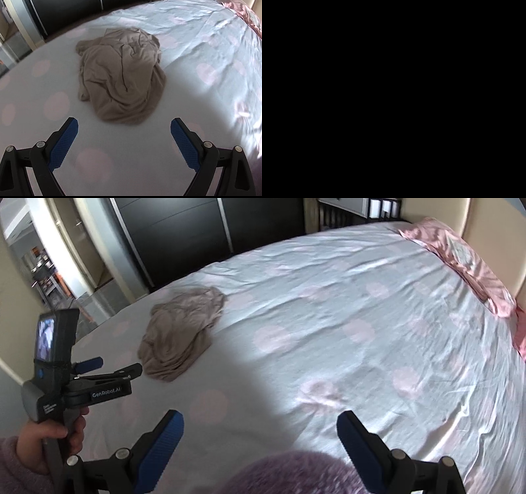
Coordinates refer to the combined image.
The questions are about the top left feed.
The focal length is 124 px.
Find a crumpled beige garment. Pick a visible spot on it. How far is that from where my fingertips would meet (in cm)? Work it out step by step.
Where the fingertips would meet: at (123, 115), depth ≈ 13.1 cm
Crumpled beige garment: at (121, 76), depth ≈ 24.0 cm
Ahead = object depth - fingertip depth = 24.0 - 13.1 = 10.9 cm
Right of the fingertips ≈ -0.4 cm
Down from the fingertips ≈ -4.8 cm
Straight-line distance = √(ahead² + right² + down²) = √(10.9² + (-0.4)² + (-4.8)²) = 11.9 cm
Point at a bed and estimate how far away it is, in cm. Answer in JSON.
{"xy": [204, 32], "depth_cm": 36.0}
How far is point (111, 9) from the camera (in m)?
1.317
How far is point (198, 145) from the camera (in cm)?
6.3
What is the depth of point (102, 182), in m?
0.158
